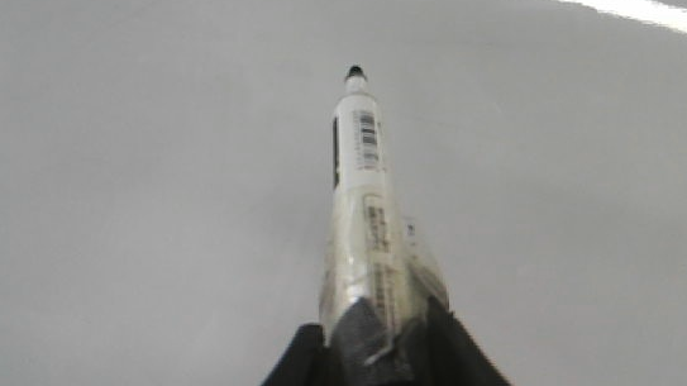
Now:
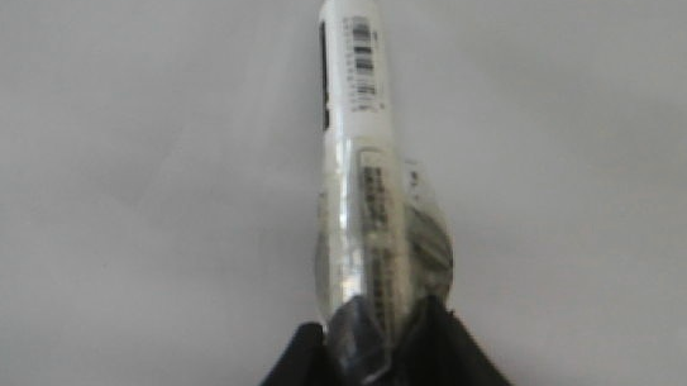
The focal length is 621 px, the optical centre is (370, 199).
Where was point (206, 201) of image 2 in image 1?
[296, 324]
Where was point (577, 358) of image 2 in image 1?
out of view
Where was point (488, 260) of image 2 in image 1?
[502, 368]
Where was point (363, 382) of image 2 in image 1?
on the gripper
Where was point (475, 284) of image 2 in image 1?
out of view
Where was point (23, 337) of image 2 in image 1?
out of view
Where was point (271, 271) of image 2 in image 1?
hidden
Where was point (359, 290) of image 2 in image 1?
moved
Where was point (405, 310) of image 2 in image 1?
moved
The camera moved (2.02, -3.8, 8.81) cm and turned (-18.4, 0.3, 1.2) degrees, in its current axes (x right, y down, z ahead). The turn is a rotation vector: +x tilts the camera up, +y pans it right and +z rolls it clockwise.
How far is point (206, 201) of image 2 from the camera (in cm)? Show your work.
In image 1: (296, 324)
Lens distortion: small
Corrected for the turn = (296, 324) rotated by (18.4, -0.3, -1.2) degrees = (294, 124)
Shift in x = 294 - 206 = 88 px
Pixels from centre = 294 - 370 = -76 px
Depth = (focal length * move right - pixels from centre * move ahead) / shift = (621 * 2.02 - (-76) * 8.81) / 88 = (1254.42 - (-669.56)) / 88 = 1923.98 / 88 = 21.9 cm
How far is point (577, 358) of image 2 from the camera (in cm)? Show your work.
In image 1: out of view, so can't triangulate
Depth ~ 21.4 cm
